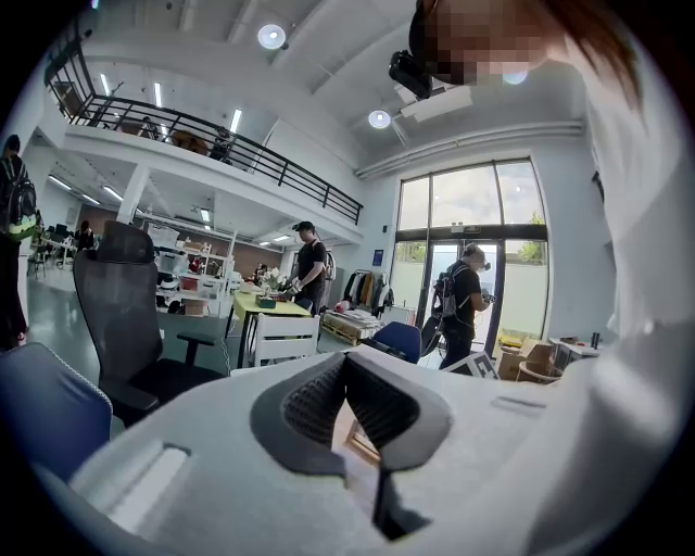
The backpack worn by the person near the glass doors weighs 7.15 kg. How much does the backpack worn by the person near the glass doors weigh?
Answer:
7.15 kg
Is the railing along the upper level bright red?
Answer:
No, the railing along the upper level is black.
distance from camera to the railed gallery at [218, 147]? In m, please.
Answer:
2.28 m.
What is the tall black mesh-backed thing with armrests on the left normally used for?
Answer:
Sitting on
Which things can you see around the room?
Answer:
I can see chairs, tables, people wearing backpacks, hanging clothes, shelves, cardboard boxes and a railed balcony.
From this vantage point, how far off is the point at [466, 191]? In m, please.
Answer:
3.18 m or so.
